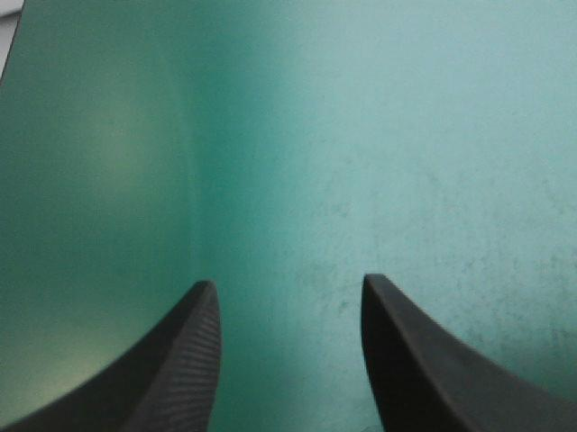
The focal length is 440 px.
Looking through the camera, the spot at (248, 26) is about 470 mm away.
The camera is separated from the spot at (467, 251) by 384 mm.
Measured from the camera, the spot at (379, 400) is 106 mm away.
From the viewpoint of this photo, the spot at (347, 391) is 344 mm away.
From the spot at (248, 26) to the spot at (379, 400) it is 432 mm.
